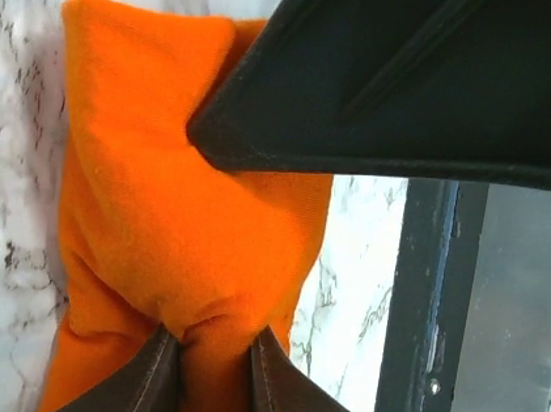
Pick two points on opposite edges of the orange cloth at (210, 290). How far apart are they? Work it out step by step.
Physical size ≈ 6.3 cm
Endpoints: (69, 282), (297, 295)
Size in the image = √((297 - 69)² + (295 - 282)²) = 228 px
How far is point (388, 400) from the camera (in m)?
0.334
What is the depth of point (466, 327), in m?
0.410
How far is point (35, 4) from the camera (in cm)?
13.2
